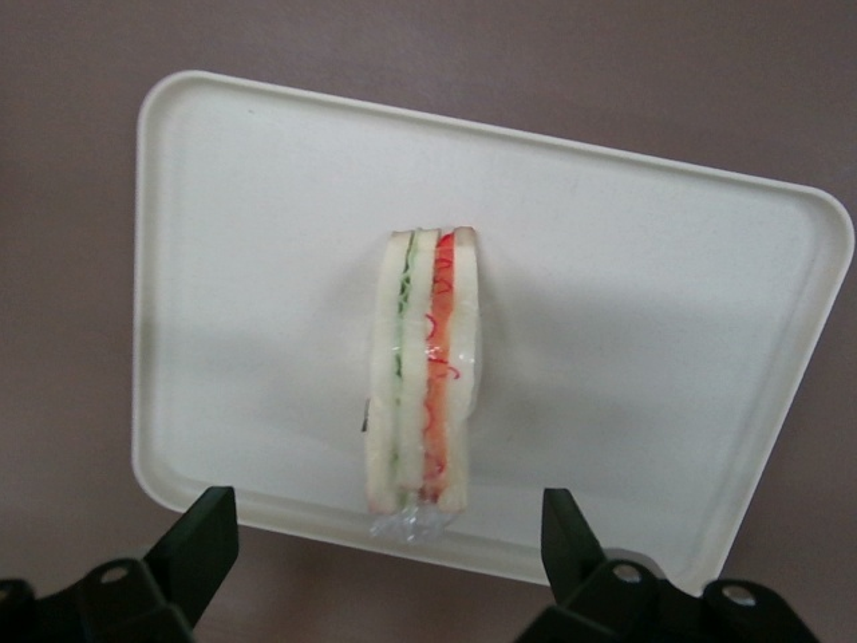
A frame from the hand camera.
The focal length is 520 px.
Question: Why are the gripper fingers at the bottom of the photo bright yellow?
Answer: They're black, not yellow.

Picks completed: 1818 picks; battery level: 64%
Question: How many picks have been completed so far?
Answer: So far, 1818 picks have been completed.

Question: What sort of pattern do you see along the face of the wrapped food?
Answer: It has lengthwise stripes of white bread with a thin green layer and a wider orange-red layer between them.

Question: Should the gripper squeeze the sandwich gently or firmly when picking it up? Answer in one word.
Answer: Gently

Question: Wider than 500 millimeters? I mean the tray at pixel x=644, y=323.
Answer: No.

